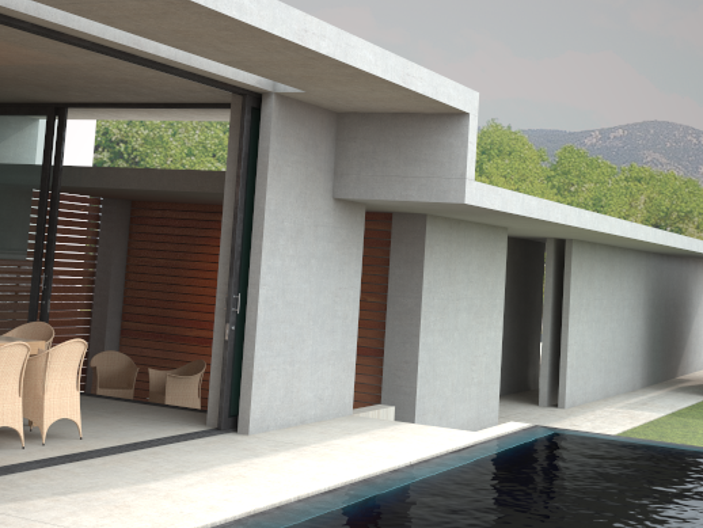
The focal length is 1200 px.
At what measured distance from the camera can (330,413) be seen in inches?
516

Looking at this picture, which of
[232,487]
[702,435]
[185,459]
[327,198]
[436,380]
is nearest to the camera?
[232,487]

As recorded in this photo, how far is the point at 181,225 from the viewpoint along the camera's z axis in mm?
17255

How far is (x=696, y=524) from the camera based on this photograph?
8.96 meters

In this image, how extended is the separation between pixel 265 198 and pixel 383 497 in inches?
140

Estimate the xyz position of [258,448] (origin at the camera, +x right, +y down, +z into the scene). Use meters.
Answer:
(-0.82, 1.61, 10.80)

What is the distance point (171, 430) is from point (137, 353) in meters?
6.42

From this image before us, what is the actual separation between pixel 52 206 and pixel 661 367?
1931 cm

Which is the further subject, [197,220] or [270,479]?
[197,220]

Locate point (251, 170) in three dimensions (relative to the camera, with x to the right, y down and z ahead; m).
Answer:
(-0.98, -0.92, 11.68)

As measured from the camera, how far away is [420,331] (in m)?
15.3

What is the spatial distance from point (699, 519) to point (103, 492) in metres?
4.34

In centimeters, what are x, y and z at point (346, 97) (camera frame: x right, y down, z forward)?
(-5, -162, 1154)

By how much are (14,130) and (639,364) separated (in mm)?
17214

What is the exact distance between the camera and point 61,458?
9.42 meters

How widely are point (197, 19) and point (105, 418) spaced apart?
4.97 metres

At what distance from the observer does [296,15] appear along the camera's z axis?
8714mm

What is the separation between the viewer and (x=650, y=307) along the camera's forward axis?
2799 centimetres

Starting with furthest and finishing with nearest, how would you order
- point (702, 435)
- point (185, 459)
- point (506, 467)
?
1. point (702, 435)
2. point (506, 467)
3. point (185, 459)

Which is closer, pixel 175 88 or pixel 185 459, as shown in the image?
pixel 185 459

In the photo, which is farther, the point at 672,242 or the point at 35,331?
the point at 672,242

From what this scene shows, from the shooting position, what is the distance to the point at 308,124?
1222 cm

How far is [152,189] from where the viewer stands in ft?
45.3
